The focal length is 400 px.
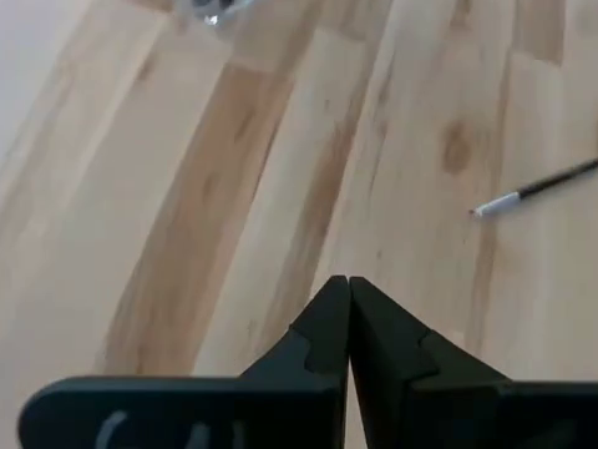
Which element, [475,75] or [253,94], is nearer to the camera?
[253,94]

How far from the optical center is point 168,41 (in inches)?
9.68

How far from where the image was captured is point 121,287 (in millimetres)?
198

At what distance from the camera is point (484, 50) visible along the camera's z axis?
0.914ft

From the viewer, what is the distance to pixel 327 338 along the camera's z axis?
0.069m

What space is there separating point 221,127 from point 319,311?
0.174 metres

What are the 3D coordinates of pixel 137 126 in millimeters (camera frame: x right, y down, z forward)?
(-89, -54, 226)

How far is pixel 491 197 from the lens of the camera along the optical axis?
242 mm

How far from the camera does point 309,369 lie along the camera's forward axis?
59mm

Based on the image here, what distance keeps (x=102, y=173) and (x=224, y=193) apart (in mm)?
64

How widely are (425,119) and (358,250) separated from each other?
0.328 feet

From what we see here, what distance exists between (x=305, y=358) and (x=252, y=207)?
16.3 centimetres

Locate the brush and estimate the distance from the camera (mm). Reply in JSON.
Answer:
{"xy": [551, 182], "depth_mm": 250}

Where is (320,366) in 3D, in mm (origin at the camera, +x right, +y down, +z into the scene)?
(3, 21, 60)

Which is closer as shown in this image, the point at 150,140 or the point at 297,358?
the point at 297,358

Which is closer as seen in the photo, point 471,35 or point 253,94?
point 253,94

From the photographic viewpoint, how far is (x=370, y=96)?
0.253m

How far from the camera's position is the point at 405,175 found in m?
0.238
